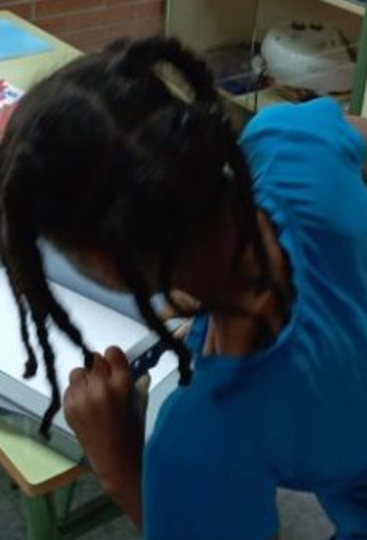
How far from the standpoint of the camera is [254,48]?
3.24m

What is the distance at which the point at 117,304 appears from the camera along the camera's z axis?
127 centimetres

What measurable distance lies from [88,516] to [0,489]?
3.04 feet

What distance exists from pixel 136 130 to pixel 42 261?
0.14 meters

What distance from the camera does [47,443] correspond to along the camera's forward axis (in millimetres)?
1123

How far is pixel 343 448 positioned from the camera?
87 cm

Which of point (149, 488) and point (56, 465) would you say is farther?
point (56, 465)

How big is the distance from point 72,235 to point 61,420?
442mm

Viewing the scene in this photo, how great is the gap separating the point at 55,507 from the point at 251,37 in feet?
8.32

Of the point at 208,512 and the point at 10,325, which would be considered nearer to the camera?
the point at 208,512

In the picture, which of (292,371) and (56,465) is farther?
(56,465)

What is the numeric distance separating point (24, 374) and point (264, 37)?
2263 mm

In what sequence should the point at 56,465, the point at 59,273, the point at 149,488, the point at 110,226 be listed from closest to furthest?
the point at 110,226, the point at 149,488, the point at 56,465, the point at 59,273

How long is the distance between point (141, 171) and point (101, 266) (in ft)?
0.27

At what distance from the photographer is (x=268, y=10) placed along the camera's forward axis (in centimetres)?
329

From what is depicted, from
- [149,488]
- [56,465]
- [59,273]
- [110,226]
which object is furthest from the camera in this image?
[59,273]

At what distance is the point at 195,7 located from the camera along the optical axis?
131 inches

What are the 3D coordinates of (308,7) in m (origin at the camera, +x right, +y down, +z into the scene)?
(0.41, -0.85, 3.21)

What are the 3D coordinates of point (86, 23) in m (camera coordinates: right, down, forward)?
(-0.31, -0.79, 3.18)

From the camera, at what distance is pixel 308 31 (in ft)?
10.0

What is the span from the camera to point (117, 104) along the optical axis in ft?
2.37

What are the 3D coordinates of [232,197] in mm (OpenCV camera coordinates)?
(38, -56, 758)

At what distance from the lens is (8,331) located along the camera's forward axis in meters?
1.23
